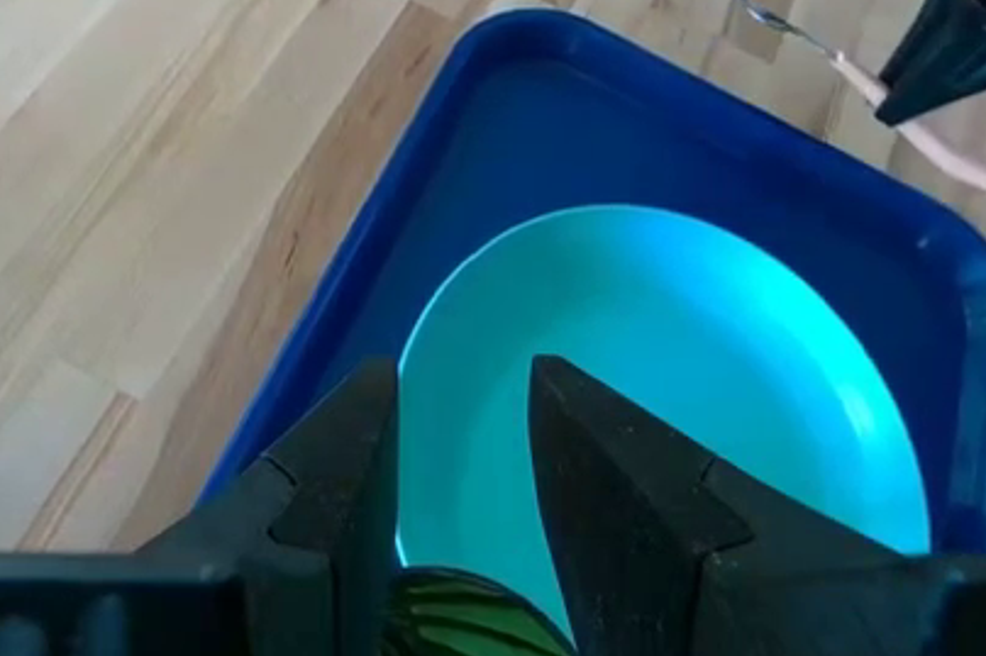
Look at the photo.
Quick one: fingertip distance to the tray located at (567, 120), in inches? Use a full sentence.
The tray located at (567, 120) lies roughly 14.8 in from the fingertips.
